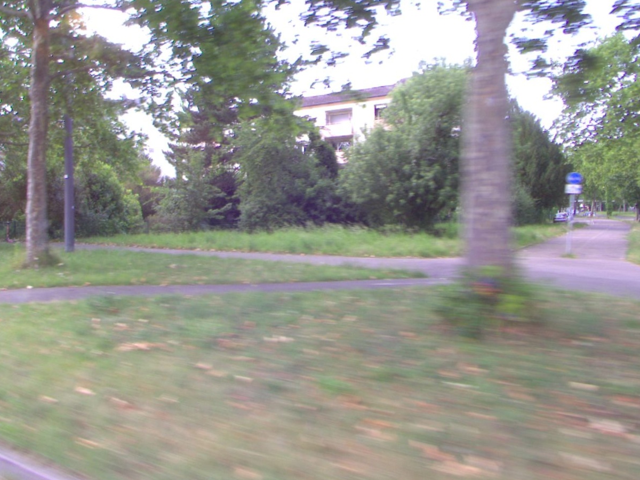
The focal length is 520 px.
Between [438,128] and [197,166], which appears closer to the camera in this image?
[438,128]

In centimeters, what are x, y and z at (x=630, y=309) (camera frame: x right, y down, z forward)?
(471, 100, 839)

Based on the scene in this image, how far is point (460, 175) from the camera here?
2573 cm

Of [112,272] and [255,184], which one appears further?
[255,184]

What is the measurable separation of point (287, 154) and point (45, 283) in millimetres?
18348

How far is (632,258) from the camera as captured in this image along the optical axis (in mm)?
18332

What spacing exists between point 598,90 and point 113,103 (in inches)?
543

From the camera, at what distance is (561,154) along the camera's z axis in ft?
160

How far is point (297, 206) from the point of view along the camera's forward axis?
28.6 meters

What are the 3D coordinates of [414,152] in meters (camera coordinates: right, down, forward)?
(4.31, -3.89, 24.31)

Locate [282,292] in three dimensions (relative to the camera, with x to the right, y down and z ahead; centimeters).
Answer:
(-68, 89, 931)

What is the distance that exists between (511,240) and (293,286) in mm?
5690

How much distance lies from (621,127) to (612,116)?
1.64m

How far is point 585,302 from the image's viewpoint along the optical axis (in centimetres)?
895

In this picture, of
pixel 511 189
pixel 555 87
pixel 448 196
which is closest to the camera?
pixel 511 189

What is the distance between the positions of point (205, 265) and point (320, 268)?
3.30 metres

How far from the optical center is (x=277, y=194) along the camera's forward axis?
27286mm

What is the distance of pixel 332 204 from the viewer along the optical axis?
2751cm

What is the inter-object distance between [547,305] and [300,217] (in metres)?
22.3

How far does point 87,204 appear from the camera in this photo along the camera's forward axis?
2847 centimetres

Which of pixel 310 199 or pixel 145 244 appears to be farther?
pixel 310 199

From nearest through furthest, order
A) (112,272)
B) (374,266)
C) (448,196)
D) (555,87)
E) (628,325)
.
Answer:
(628,325)
(555,87)
(112,272)
(374,266)
(448,196)

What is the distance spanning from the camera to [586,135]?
43.2m
